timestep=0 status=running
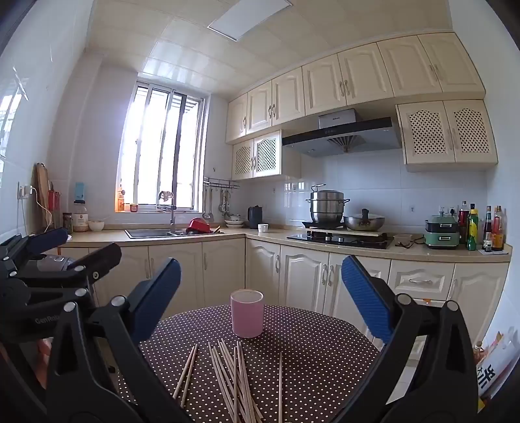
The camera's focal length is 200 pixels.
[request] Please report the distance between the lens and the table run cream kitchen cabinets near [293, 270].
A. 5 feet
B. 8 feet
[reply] A
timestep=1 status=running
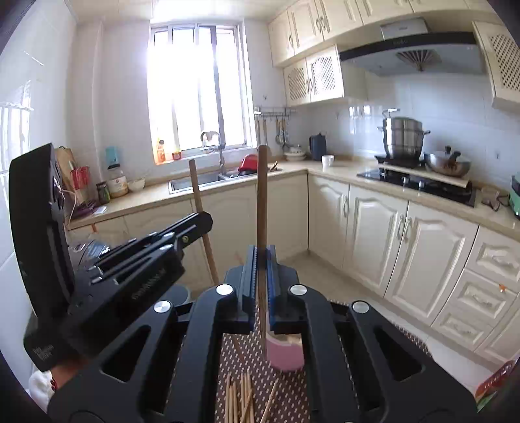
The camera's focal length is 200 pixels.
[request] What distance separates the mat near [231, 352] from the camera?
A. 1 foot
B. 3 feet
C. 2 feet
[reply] A
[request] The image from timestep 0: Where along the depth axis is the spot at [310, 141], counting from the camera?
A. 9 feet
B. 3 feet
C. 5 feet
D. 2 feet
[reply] C
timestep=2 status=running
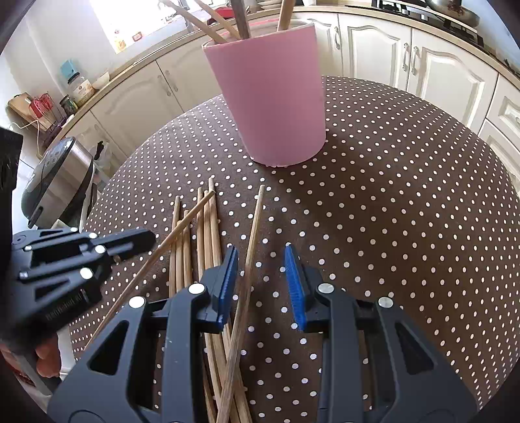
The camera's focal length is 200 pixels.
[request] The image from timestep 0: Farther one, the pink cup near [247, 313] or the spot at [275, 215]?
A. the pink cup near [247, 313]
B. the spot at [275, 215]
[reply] B
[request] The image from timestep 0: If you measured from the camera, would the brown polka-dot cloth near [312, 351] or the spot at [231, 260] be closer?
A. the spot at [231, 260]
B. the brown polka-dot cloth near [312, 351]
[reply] B
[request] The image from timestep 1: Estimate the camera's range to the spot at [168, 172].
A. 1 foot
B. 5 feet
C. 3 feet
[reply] B
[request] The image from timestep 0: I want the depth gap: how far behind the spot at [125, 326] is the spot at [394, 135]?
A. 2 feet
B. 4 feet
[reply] B
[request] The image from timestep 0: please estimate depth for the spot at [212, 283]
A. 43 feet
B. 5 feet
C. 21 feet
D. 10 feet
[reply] B
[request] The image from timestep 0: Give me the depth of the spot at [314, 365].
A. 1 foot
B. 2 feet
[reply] A
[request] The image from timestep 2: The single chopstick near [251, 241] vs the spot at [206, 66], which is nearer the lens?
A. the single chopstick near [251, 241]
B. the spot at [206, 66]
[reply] A
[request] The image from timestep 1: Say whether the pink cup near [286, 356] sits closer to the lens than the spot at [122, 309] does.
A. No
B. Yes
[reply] A
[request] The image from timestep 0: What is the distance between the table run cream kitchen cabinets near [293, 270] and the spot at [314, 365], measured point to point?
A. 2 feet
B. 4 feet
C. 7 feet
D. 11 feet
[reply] B
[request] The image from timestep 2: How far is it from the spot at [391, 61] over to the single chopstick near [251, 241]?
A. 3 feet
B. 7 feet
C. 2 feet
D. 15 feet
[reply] A
